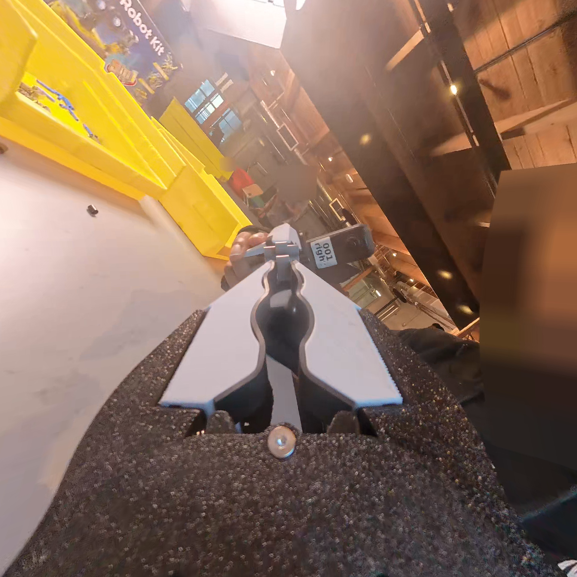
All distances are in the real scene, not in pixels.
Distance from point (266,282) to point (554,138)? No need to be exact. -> The distance is about 3.74 metres.
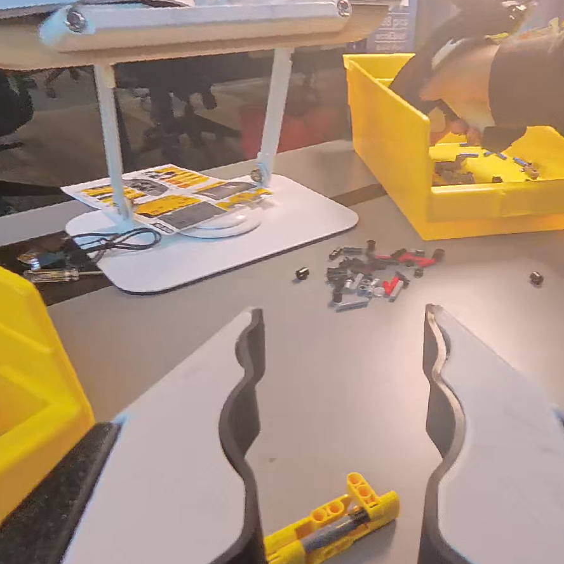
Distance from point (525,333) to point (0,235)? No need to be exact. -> The distance is about 0.44 metres.
